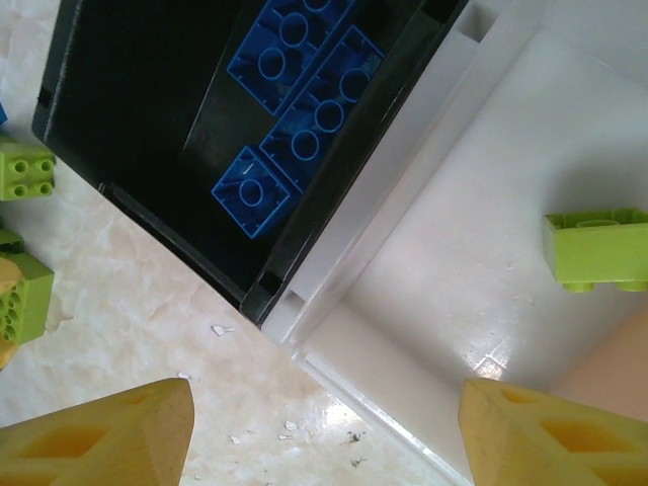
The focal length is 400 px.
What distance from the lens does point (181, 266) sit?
24.5 cm

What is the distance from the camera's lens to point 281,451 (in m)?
0.25

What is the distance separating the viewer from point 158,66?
0.544 feet

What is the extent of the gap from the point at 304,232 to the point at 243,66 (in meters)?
0.10

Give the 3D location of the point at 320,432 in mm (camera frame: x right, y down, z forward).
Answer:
(-2, 109, 233)

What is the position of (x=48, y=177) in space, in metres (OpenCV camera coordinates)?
(-0.188, -0.047, 0.268)

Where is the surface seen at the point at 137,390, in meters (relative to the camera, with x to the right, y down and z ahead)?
(-0.039, 0.030, 0.083)

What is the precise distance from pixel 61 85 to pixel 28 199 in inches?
7.61

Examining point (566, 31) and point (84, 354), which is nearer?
point (566, 31)

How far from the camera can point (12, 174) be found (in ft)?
0.81

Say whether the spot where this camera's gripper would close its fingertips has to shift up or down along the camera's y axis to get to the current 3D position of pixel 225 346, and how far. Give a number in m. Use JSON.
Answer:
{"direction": "down", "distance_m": 0.026}

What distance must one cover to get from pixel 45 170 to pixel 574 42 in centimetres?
30.2

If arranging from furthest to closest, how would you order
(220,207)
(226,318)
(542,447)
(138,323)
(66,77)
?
(138,323) > (226,318) > (220,207) > (66,77) > (542,447)

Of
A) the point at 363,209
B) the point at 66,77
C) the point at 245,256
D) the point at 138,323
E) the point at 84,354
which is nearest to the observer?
the point at 363,209

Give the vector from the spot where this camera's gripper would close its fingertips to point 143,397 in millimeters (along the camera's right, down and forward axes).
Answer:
(-37, -5, -14)

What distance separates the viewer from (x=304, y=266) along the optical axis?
12.0 centimetres

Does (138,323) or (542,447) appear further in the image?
(138,323)

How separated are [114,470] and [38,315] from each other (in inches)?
11.86

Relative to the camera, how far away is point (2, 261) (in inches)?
10.14

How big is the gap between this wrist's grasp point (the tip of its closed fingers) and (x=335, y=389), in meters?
0.08

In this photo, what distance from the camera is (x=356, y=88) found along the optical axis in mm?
157

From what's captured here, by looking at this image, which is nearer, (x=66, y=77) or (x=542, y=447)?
(x=542, y=447)

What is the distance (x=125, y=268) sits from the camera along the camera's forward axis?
0.870 feet

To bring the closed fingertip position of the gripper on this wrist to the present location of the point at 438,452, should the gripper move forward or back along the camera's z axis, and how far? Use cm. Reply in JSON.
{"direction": "forward", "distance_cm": 6.5}

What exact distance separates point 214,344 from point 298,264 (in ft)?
0.50

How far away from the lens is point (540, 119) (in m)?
0.15

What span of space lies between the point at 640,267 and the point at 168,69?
19.4cm
